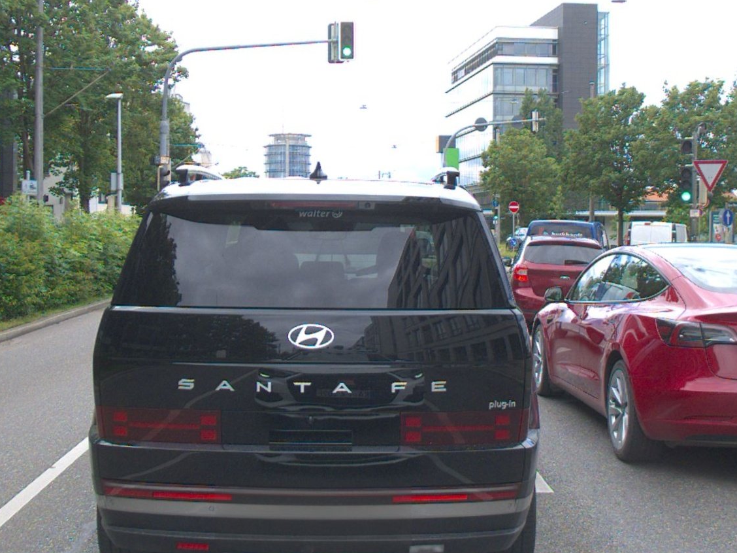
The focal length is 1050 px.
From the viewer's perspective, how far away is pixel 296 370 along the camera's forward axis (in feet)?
12.2

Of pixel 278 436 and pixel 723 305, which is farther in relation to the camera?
pixel 723 305

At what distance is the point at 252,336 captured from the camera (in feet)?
12.3

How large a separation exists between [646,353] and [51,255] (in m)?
13.7

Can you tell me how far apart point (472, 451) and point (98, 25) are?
143 ft

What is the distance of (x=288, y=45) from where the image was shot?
87.8 feet

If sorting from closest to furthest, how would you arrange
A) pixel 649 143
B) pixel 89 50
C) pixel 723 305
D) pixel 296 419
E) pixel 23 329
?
pixel 296 419 → pixel 723 305 → pixel 23 329 → pixel 89 50 → pixel 649 143

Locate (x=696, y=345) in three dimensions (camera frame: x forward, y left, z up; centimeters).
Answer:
(629, -194, -39)

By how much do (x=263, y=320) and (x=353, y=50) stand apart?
919 inches

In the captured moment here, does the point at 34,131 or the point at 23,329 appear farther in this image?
the point at 34,131

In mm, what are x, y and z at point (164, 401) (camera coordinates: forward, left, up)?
(3729, 717, -418)

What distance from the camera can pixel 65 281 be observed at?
62.8ft

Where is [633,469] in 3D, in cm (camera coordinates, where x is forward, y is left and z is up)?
(698, -173, -120)

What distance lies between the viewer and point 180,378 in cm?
379

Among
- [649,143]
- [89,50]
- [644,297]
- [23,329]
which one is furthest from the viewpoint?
[649,143]

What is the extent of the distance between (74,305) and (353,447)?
1688 cm

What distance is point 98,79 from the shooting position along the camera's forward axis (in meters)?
44.1

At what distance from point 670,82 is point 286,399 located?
59.1 metres

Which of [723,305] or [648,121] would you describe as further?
[648,121]

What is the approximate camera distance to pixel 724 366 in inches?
246

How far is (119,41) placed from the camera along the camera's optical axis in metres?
46.1

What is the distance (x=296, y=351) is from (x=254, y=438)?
323mm

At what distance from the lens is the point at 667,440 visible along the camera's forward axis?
6603 millimetres
